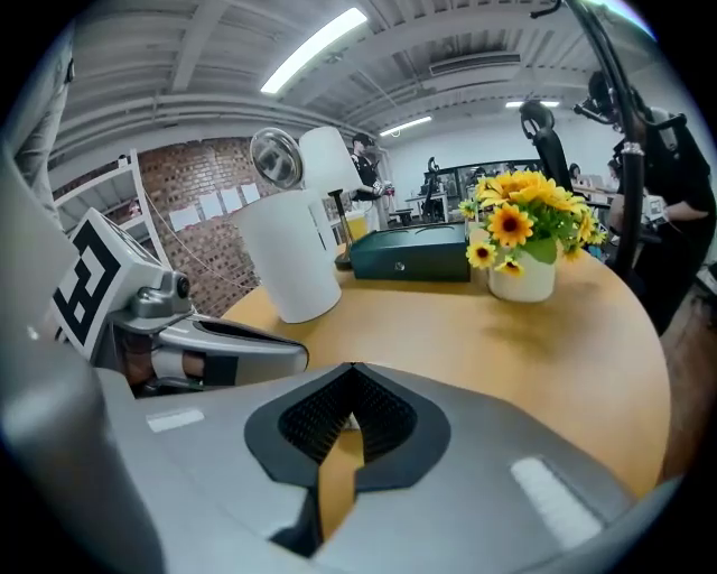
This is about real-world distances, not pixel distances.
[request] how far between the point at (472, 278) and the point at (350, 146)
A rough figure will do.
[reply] 4.1 m.
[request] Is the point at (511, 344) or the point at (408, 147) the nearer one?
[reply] The point at (511, 344).
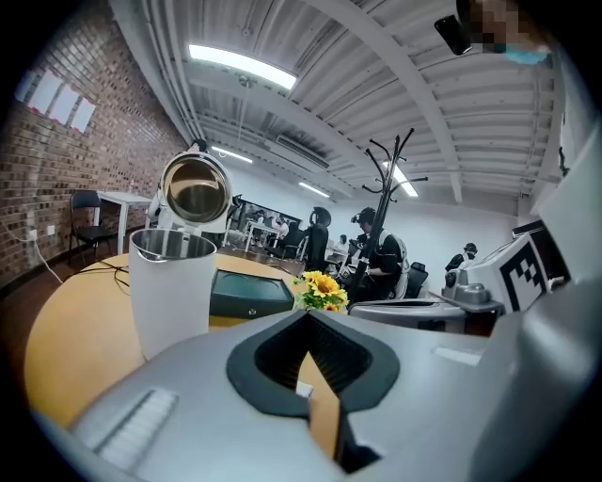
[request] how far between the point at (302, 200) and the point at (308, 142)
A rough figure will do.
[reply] 2.1 m.
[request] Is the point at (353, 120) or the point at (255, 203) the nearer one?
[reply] The point at (353, 120).
